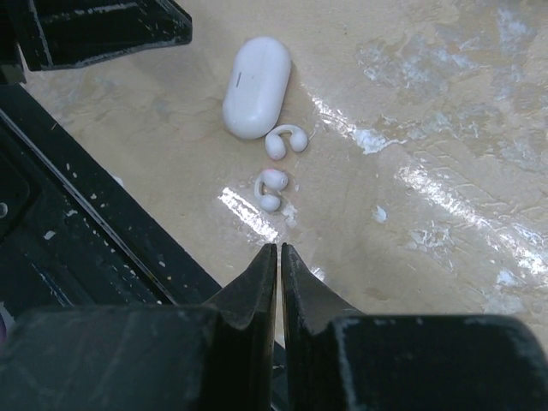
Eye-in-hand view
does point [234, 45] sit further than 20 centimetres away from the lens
Yes
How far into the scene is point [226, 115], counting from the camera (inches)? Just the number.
8.7
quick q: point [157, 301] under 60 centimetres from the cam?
Yes
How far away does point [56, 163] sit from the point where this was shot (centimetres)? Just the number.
29.1
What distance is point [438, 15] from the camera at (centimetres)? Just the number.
20.5
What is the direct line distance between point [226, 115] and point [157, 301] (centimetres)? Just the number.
14.5
